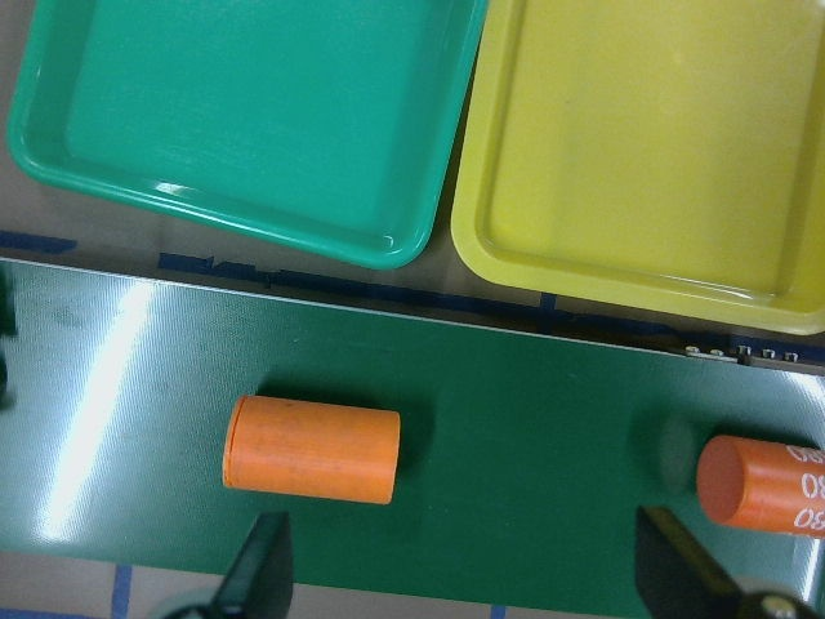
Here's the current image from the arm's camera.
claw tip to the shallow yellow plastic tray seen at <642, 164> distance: 12.0 in
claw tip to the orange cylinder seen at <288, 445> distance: 5.6 in
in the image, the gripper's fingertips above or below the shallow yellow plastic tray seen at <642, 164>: below
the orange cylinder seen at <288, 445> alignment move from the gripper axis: left by 2.8 in, down by 0.8 in
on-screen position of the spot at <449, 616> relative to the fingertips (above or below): below
